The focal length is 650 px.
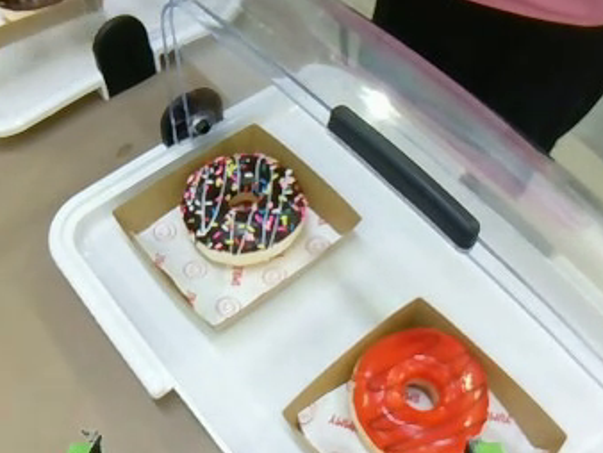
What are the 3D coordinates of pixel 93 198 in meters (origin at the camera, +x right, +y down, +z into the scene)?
(-0.163, -0.023, 0.492)

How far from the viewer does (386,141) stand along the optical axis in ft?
0.990

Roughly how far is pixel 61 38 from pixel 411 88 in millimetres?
445

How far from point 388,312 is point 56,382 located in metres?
0.248

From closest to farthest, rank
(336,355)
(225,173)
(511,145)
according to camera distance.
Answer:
(511,145)
(336,355)
(225,173)

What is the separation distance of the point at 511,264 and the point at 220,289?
0.250 metres

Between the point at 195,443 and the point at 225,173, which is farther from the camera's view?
the point at 225,173

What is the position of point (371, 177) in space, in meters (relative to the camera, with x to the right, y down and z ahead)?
(0.059, -0.041, 0.535)

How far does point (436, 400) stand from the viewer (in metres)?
0.401

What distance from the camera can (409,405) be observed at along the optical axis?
1.290 feet

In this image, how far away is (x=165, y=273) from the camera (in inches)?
18.29

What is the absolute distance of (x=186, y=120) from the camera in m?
0.497

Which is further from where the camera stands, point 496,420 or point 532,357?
point 532,357

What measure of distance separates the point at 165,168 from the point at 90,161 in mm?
83

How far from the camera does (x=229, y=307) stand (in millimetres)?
465

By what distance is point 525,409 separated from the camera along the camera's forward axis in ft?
1.336

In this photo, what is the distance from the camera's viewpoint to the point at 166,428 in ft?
1.374

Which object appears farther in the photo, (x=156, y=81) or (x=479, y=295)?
(x=156, y=81)

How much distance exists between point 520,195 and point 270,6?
19.4cm

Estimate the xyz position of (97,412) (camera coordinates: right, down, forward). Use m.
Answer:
(-0.142, 0.129, 0.422)

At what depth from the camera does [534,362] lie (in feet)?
1.470

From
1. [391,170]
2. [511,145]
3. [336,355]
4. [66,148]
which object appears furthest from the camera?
[66,148]

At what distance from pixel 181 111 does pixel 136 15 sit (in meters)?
0.145
